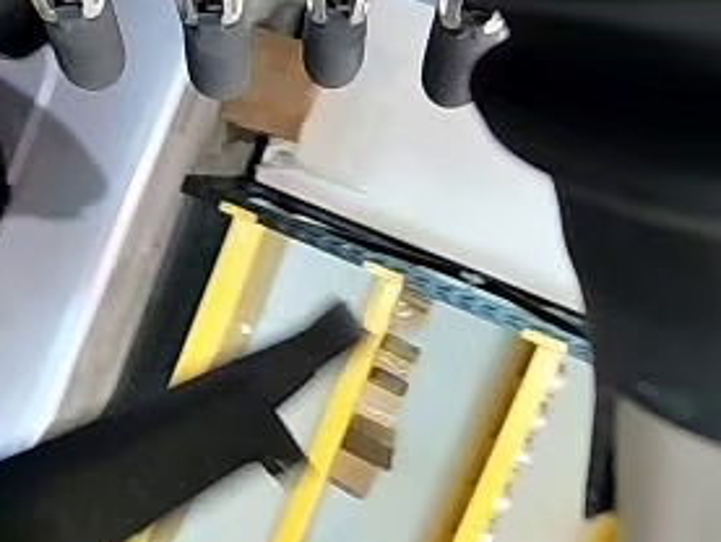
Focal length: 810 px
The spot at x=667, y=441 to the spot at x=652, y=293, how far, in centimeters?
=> The real-world distance between the spot at x=667, y=441 and the spot at x=652, y=293 is approximately 1.4 cm.
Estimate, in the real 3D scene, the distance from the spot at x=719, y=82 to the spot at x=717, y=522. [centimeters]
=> From the spot at x=719, y=82 to the spot at x=717, y=522 it is 3.6 cm.
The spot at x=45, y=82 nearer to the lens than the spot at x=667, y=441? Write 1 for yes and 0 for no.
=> 0
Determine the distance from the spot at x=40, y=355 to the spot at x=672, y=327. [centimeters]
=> The direct distance between the spot at x=40, y=355 and the spot at x=672, y=327 works out to 49.3 cm.
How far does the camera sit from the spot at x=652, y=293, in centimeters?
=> The z-distance from the camera to the spot at x=652, y=293 is 6.4 cm.
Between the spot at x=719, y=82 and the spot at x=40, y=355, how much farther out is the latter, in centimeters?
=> The depth gap between the spot at x=719, y=82 and the farther spot at x=40, y=355 is 44.4 cm.
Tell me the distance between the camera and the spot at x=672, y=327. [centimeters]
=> Measured from the camera, the spot at x=672, y=327 is 6.4 cm away.
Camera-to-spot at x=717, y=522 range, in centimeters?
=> The camera sees the spot at x=717, y=522 at a depth of 7.0 cm.
